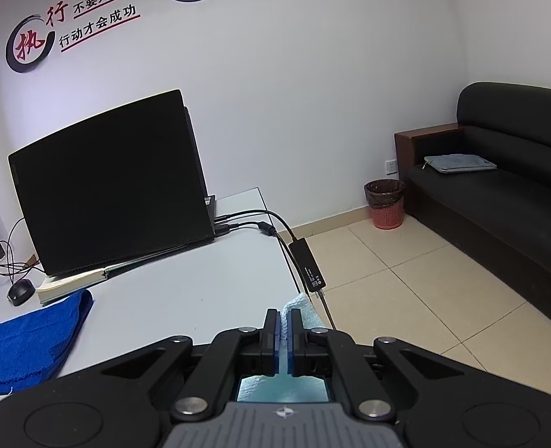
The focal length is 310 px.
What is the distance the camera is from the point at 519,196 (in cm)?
109.9

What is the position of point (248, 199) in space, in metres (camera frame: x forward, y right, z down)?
(0.592, -0.051, -0.047)

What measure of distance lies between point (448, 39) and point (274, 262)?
2258 mm

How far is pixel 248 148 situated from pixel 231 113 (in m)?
0.229

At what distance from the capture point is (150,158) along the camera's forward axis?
0.401 metres

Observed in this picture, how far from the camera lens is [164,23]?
138.5 cm

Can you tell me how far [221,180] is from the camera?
178.2 centimetres

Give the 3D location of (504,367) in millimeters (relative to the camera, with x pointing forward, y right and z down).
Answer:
(798, 818, 496)

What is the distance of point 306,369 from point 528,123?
1.846 m

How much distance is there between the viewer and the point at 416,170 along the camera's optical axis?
167.0 cm

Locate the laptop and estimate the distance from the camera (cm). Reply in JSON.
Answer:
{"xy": [112, 180], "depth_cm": 39.9}

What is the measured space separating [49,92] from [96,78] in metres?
0.321

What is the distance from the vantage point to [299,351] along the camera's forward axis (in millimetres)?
89

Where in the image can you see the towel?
(300, 305)

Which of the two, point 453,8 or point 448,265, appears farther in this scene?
point 453,8

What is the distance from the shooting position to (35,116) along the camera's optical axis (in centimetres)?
137.0

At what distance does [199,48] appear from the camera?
1.481 m

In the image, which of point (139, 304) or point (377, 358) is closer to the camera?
point (377, 358)

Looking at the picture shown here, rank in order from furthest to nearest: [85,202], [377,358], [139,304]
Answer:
[85,202]
[139,304]
[377,358]
